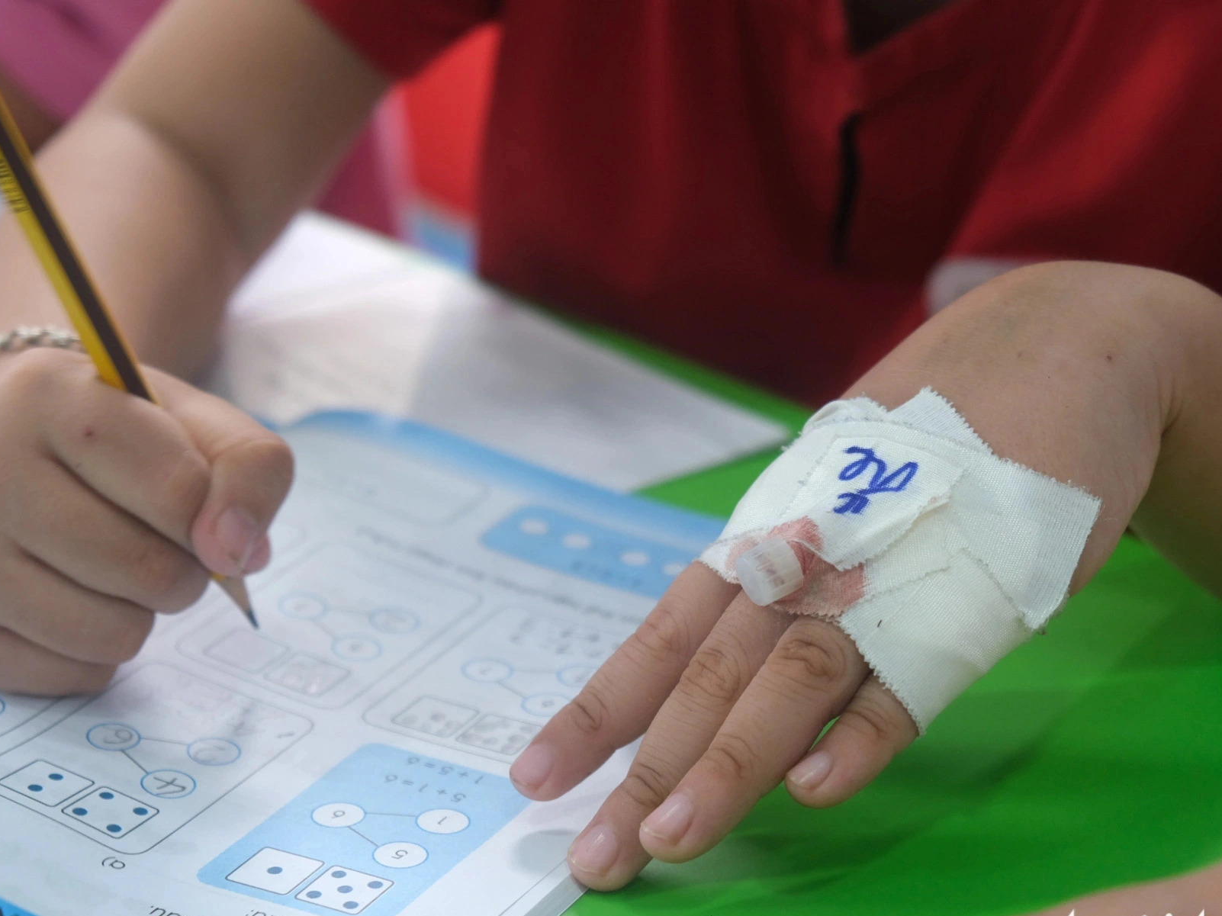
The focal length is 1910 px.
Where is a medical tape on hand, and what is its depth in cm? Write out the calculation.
Location: (914, 541)
Edge pixels: (756, 480), (1061, 602)
Size in the image = √((1061 - 756)² + (602 - 480)²) = 328 px
Actual size ≈ 6.2 cm
Distance from the camera = focal length · actual size / size in the image = 1910 · 6.2 / 328 = 36.1 cm
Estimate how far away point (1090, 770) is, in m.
0.378
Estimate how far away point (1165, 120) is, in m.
0.480
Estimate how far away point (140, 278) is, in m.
0.496
